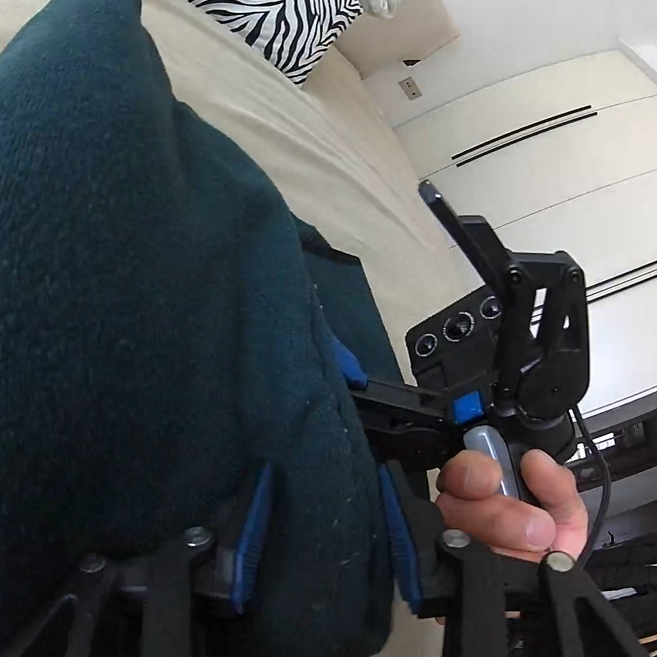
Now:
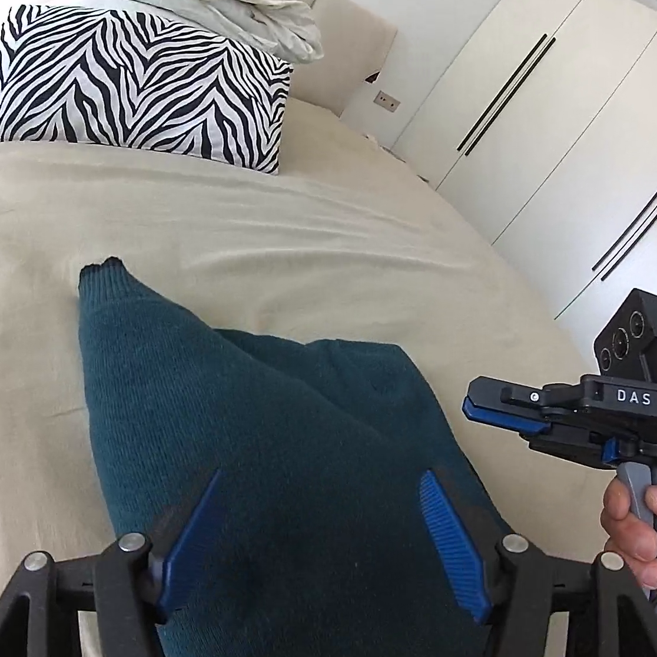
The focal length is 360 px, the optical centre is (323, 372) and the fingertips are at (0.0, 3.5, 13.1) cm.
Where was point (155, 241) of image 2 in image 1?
[190, 70]
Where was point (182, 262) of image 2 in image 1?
[208, 96]
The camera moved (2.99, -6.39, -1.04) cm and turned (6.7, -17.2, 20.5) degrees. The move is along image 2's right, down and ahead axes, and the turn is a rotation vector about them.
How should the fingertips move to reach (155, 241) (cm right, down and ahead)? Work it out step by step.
Same point in image 1: (190, 70)
Lens distortion: too large to triangulate
Depth ≈ 26.6 cm
Right of the camera ≈ -14.2 cm
Down from the camera ≈ -11.2 cm
Offset = (right, down, depth) - fingertips = (-14.2, -11.2, 26.6) - (0.0, 3.5, 13.1) = (-14.2, -14.7, 13.5) cm
Is that point where the fingertips would close? no
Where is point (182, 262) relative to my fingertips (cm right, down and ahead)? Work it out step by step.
Same point in image 1: (208, 96)
Lens distortion: too large to triangulate
Depth ≈ 26.4 cm
Right of the camera ≈ -11.3 cm
Down from the camera ≈ -8.8 cm
Offset = (right, down, depth) - fingertips = (-11.3, -8.8, 26.4) - (0.0, 3.5, 13.1) = (-11.3, -12.3, 13.3) cm
Is that point where the fingertips would close? no
